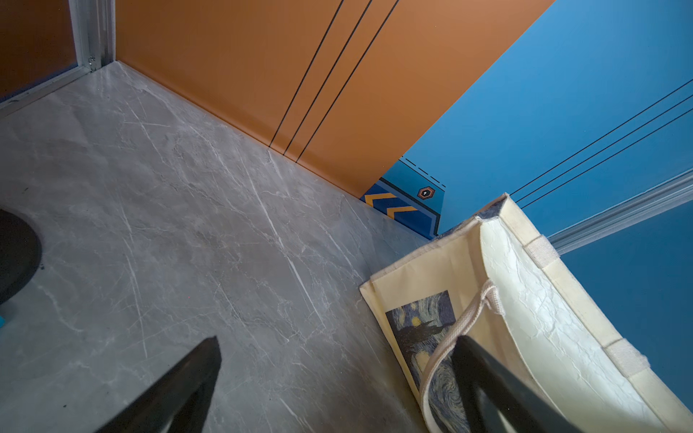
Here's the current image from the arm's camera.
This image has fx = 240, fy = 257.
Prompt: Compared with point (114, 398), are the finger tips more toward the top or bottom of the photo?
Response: Top.

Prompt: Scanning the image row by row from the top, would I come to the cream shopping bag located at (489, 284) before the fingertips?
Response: Yes.

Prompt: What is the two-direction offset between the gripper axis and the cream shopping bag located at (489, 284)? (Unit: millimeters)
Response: Right by 158 millimetres and down by 90 millimetres.

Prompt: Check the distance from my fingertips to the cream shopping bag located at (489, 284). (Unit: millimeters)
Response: 225 millimetres.

